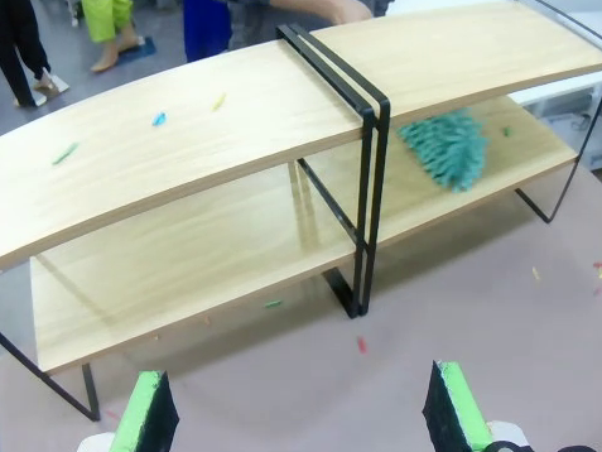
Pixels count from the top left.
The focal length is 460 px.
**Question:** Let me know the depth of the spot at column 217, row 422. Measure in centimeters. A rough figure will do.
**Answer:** 56 centimeters.

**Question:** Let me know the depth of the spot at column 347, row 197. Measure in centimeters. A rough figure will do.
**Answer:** 59 centimeters.

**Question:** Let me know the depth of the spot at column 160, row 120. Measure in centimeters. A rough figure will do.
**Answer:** 42 centimeters.

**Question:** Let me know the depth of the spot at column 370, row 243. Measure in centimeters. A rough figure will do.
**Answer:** 52 centimeters.

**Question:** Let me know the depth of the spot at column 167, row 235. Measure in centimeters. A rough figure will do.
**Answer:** 57 centimeters.

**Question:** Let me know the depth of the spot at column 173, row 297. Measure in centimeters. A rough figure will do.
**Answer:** 51 centimeters.

